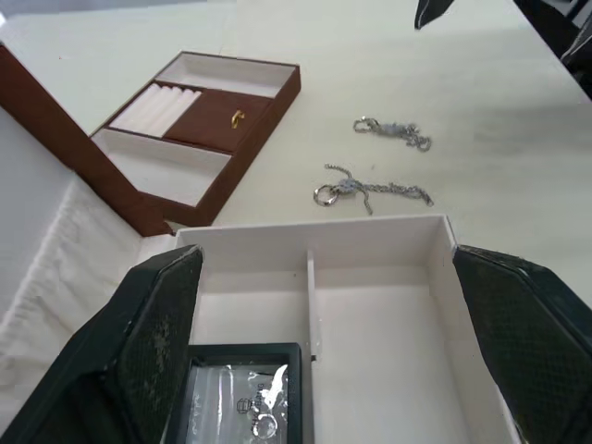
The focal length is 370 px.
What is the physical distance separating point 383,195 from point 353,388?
15.4 centimetres

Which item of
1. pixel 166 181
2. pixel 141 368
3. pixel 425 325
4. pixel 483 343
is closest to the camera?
pixel 141 368

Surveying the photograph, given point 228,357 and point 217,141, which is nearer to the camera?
point 228,357

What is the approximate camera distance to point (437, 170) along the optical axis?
0.31m

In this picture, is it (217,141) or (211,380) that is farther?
(217,141)

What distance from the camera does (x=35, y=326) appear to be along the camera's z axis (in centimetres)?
14.9

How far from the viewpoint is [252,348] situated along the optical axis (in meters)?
0.21

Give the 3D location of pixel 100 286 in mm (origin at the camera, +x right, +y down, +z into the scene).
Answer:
(-100, 34, 185)

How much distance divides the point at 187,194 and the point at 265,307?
12.1cm

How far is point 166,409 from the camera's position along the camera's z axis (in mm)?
73

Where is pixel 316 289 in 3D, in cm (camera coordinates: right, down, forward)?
(1.3, 4.6, 24.3)

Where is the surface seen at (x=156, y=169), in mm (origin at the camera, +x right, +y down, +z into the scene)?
(-125, -46, 326)

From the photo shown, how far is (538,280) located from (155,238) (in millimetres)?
206

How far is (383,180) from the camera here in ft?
1.01

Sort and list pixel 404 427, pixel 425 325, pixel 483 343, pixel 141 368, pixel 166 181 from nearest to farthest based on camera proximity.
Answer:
1. pixel 141 368
2. pixel 483 343
3. pixel 404 427
4. pixel 425 325
5. pixel 166 181

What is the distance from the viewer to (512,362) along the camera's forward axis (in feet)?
0.24

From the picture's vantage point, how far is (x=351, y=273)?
244 millimetres

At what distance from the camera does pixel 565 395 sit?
0.06m

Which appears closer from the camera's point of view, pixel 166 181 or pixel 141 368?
pixel 141 368

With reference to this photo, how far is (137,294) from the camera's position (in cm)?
6.8

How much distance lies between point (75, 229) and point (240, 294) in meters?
0.11

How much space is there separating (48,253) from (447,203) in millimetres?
263

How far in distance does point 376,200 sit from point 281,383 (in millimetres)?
161
